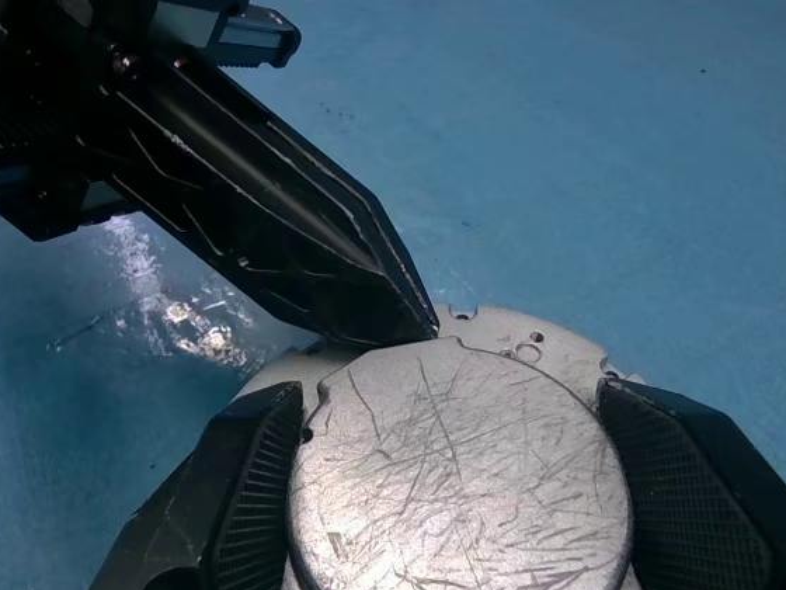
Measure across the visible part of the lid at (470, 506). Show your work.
True span: about 5.1 cm
Endpoints: (290, 496), (631, 515)
Span in pixels = sqrt((631 - 290)^2 + (515 - 496)^2) = 342 px
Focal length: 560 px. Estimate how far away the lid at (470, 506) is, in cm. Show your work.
Depth = focal length * true span / span in pixels = 560 * 5.1 / 342 = 8.4 cm
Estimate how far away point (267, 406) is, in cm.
8.5
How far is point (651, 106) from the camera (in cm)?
24.3
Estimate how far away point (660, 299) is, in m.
0.169
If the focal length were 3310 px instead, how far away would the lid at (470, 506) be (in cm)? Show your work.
Depth = focal length * true span / span in pixels = 3310 * 5.1 / 342 = 49.4 cm
